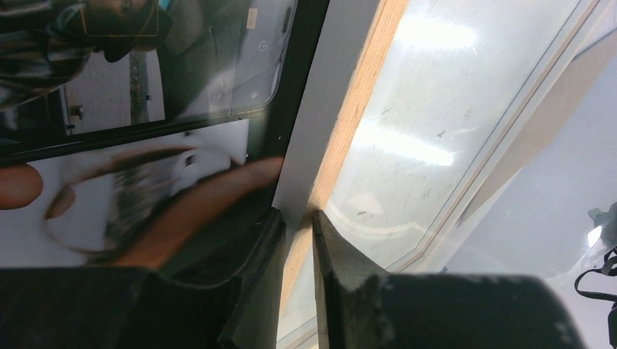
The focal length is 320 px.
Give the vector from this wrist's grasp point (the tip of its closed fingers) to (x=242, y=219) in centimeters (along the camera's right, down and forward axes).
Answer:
(-2.5, 0.2, 0.1)

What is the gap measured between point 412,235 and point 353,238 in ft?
0.552

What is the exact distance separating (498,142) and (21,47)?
0.440 meters

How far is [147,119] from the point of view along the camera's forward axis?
9.1 centimetres

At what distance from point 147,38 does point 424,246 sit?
0.492m

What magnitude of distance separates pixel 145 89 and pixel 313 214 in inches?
3.08

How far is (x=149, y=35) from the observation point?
0.079m

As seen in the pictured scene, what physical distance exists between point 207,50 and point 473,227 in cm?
86.6

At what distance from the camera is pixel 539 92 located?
0.352m

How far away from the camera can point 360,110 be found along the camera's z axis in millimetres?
125

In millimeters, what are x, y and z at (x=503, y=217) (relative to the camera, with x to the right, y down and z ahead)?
(527, 105, 837)

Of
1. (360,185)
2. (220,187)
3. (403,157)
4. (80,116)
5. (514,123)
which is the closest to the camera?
(80,116)

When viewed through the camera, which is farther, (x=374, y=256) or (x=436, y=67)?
(x=374, y=256)

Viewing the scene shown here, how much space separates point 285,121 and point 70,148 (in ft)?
0.241

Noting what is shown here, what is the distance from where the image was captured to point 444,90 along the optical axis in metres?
0.212

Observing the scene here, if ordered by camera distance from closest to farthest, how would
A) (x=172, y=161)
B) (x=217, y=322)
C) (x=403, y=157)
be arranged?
(x=217, y=322)
(x=172, y=161)
(x=403, y=157)

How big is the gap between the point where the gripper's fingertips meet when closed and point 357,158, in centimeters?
6.0

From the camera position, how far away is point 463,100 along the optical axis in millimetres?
247

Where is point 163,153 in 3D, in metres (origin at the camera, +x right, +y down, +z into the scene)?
(-0.046, -0.008, 0.101)

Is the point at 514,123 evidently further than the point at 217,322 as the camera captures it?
Yes

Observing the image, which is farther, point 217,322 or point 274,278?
point 274,278

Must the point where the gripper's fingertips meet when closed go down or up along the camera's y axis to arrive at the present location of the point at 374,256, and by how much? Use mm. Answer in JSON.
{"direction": "down", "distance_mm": 67}

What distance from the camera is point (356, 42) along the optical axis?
0.352 feet

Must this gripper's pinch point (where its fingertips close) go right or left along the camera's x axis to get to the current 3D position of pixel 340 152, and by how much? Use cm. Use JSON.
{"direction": "right", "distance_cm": 2.0}

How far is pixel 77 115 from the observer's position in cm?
7.8

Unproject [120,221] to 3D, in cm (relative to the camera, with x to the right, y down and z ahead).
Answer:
(-6.3, 1.5, 10.6)

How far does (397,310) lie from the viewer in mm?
31
